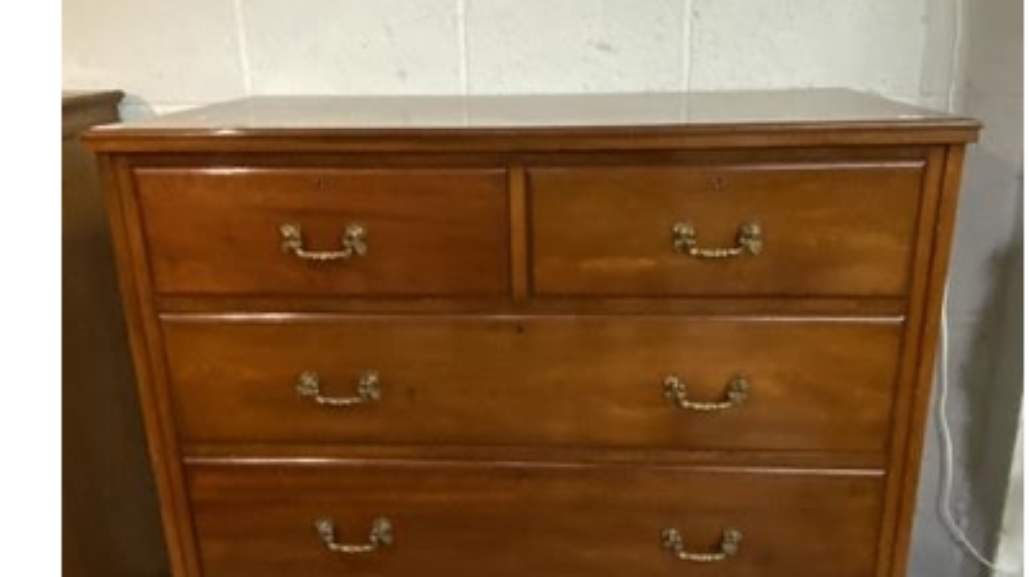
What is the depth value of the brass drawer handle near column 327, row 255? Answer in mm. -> Around 1439 mm.
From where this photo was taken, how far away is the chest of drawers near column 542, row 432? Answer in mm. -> Around 1496 mm.
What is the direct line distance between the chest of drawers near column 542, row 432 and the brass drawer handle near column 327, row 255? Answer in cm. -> Around 40.1 cm.
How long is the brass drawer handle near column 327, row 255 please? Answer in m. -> Around 0.114 m.
